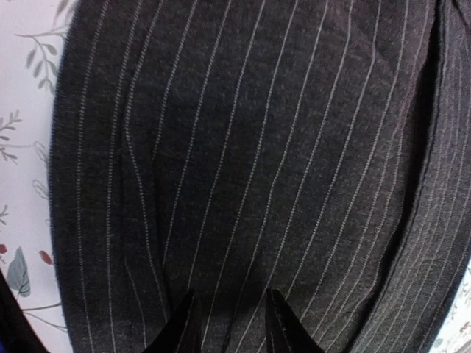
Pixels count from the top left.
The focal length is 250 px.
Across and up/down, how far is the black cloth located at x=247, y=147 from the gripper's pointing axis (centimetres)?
0.5 centimetres to the right / 5.8 centimetres up.
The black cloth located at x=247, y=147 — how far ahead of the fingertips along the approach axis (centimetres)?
Approximately 2.1 centimetres.
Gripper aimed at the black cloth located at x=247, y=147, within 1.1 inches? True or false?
False.
